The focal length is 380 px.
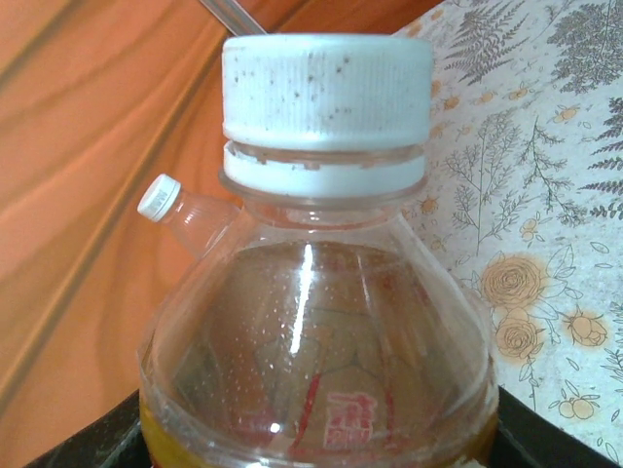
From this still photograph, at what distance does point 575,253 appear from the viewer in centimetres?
24.8

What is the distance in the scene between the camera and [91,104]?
21.80 inches

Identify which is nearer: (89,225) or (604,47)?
(604,47)

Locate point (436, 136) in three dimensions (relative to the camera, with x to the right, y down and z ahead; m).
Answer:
(0.135, -0.104, 0.412)

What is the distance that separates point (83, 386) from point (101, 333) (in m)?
0.069

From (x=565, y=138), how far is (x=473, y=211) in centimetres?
8.7

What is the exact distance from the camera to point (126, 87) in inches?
23.33

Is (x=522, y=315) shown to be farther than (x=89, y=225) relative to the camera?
No

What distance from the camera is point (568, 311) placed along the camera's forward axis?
0.233 meters

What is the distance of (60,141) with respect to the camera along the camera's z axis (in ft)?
1.706

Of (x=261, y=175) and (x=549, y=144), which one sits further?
(x=549, y=144)

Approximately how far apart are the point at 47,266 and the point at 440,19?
2.086 feet

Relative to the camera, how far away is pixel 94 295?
0.524 m

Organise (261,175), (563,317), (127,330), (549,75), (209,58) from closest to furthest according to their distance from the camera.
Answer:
(261,175)
(563,317)
(549,75)
(127,330)
(209,58)

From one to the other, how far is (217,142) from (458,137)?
0.454m

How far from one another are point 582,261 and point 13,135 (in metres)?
0.625

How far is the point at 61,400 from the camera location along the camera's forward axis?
48.1cm

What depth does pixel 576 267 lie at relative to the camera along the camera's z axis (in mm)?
243

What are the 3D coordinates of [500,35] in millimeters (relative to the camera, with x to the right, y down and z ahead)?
(212, -222, 423)

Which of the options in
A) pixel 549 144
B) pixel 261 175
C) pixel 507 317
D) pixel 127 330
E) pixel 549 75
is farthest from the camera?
pixel 127 330

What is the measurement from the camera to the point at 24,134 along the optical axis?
0.491 metres

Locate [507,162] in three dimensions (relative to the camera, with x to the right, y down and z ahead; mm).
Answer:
(169, -61, 326)

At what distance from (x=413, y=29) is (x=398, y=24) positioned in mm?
75
